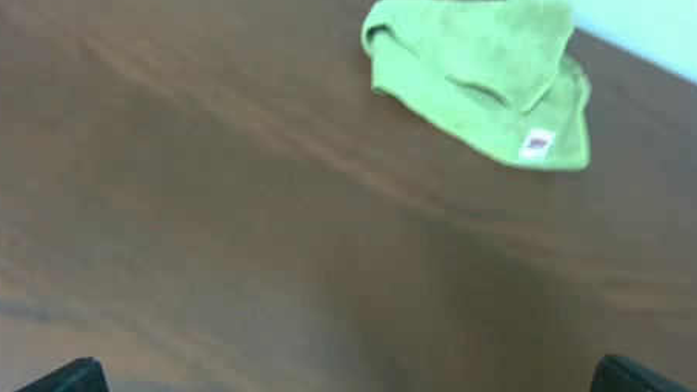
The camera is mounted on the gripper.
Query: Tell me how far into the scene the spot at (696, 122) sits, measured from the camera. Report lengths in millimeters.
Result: Close to 559mm.
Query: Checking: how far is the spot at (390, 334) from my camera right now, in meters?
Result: Looks like 0.337m.
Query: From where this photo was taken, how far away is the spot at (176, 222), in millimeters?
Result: I'd say 340mm.
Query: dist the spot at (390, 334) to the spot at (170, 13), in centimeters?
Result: About 33.3cm apart.
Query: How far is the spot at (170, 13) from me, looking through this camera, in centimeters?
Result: Close to 44.2cm.
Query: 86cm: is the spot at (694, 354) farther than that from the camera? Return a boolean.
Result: false
